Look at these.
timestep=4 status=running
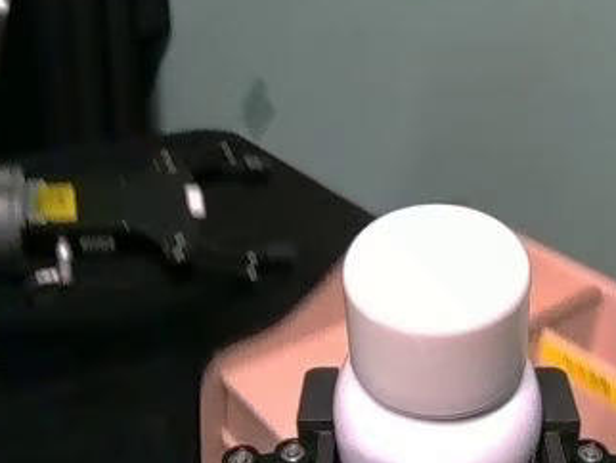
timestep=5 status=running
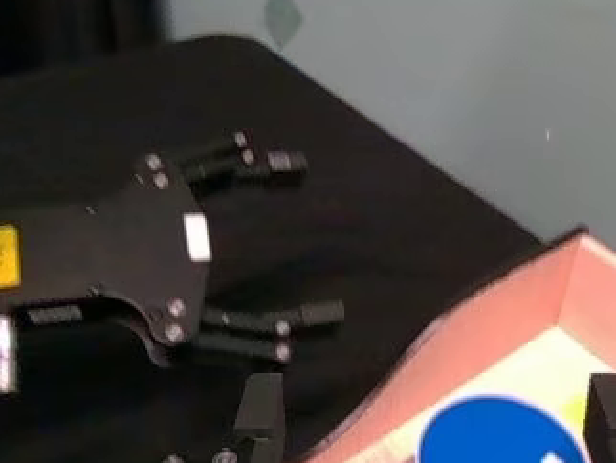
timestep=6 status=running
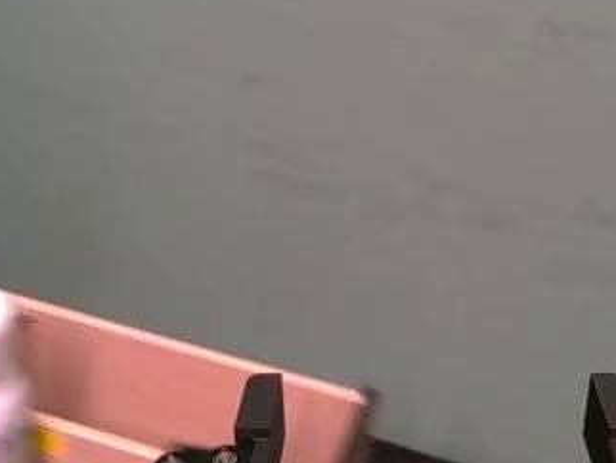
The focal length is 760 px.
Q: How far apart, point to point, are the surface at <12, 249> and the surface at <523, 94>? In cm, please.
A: 37.4 cm
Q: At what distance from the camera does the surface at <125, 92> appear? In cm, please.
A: 48.5 cm
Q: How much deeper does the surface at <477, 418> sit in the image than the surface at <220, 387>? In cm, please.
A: 14.9 cm
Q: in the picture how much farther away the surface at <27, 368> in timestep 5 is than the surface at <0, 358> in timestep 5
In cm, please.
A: 15.8 cm
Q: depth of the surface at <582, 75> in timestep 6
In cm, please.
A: 39.3 cm
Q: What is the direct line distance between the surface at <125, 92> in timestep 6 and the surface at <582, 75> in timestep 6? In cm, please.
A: 28.0 cm
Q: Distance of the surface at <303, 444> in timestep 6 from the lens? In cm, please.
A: 35.2 cm
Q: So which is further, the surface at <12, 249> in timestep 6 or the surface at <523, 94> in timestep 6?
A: the surface at <12, 249> in timestep 6
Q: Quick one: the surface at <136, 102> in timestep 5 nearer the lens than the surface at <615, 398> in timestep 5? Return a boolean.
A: false
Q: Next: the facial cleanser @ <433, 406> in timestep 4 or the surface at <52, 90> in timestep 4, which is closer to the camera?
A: the facial cleanser @ <433, 406> in timestep 4
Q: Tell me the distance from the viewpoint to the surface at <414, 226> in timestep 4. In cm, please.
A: 14.1 cm
